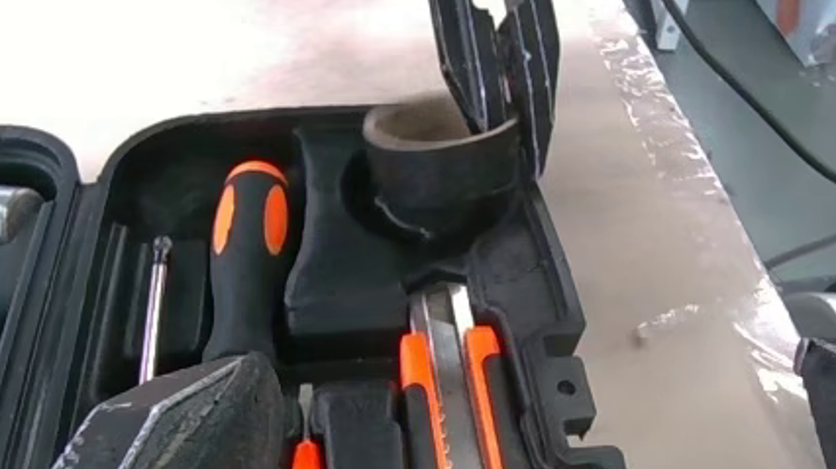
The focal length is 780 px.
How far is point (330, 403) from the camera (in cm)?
20.5
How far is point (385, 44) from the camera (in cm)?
33.5
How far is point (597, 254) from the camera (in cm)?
26.9
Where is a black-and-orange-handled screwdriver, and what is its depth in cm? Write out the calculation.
Pixel: (250, 263)
Endpoints: (210, 259), (290, 263)
Apparent span = sqrt((290 - 210)^2 + (263 - 259)^2) = 80 px
Real span ≈ 2.3 cm
Depth = focal length * real span / apparent span = 780 * 2.3 / 80 = 22.4 cm
